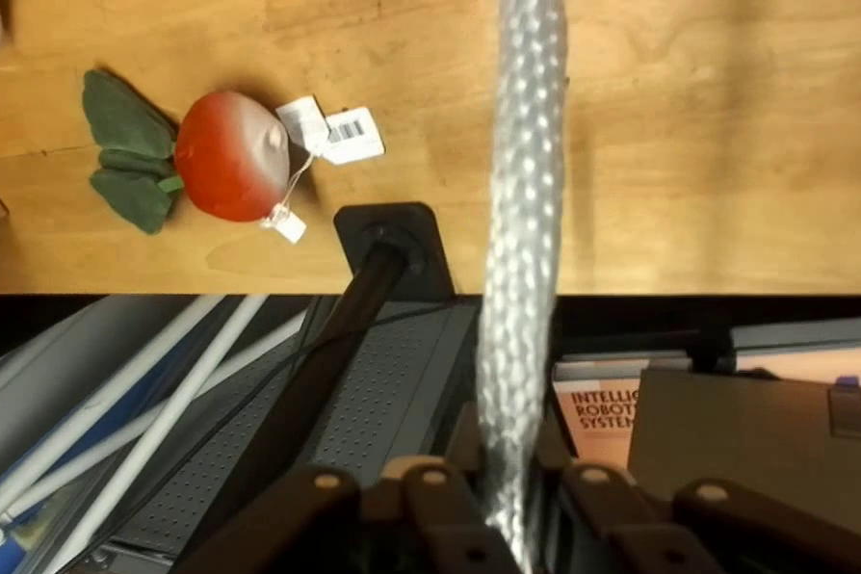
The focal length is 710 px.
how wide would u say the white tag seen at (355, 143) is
~0.035 m
